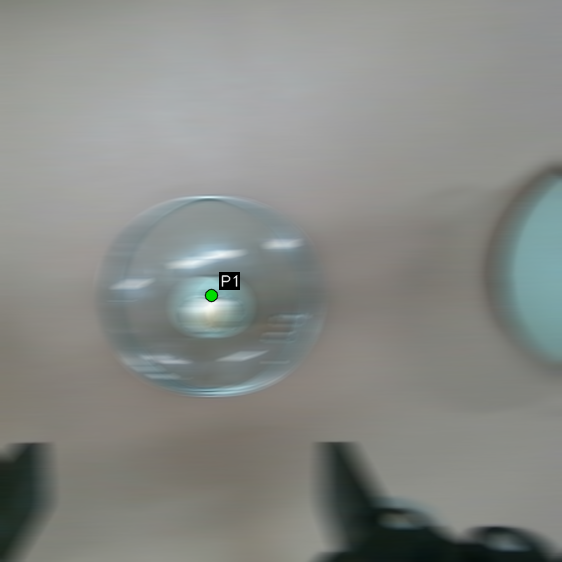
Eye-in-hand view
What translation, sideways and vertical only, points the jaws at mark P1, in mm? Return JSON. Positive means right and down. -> {"right_mm": 6, "down_mm": -9}
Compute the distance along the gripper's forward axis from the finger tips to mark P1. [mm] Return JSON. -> {"value_mm": 352}
